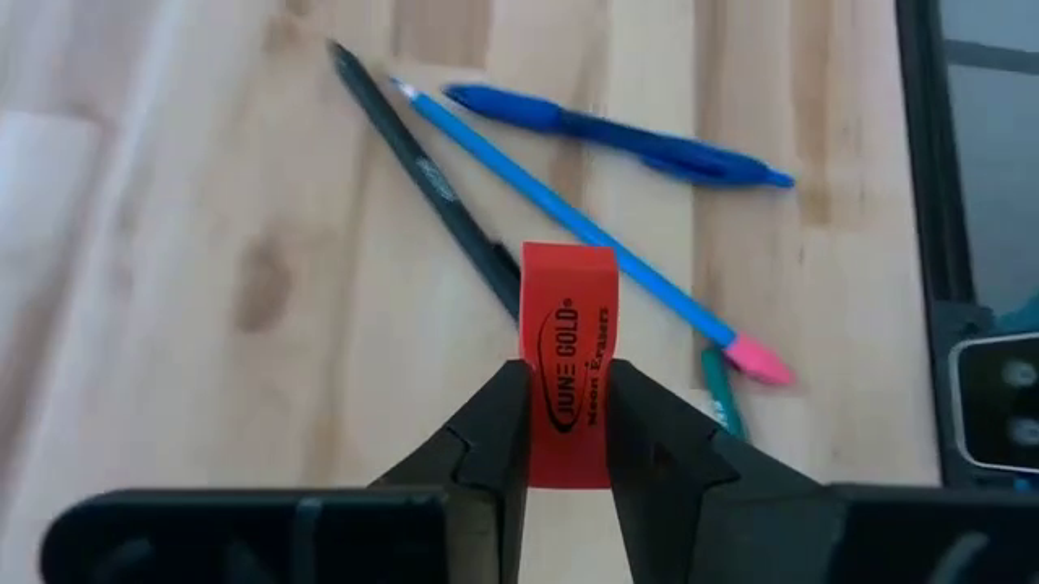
I need the width of the red eraser. In centimeters, please. Tell me briefly.
For the red eraser, the width is 1.5 centimetres.
In this picture, how far from the camera is the black pen at (432, 179), in centimeters? Answer in a sentence.
Looking through the camera, the black pen at (432, 179) is about 19.6 centimetres away.
What distance separates the blue pen at (617, 138) from the red eraser at (567, 365), in centimeters? Answer in a sentence.
Measured point to point, the blue pen at (617, 138) and the red eraser are 13.6 centimetres apart.
How long is the red eraser in actual size, in centimeters? Answer in a sentence.
Based on the photo, the length of the red eraser is estimated at 4.5 centimetres.
which is nearer, the red eraser or the blue pen at (617, 138)
Answer in a sentence.
Of the two, the red eraser and the blue pen at (617, 138), the one nearest the camera is the red eraser.
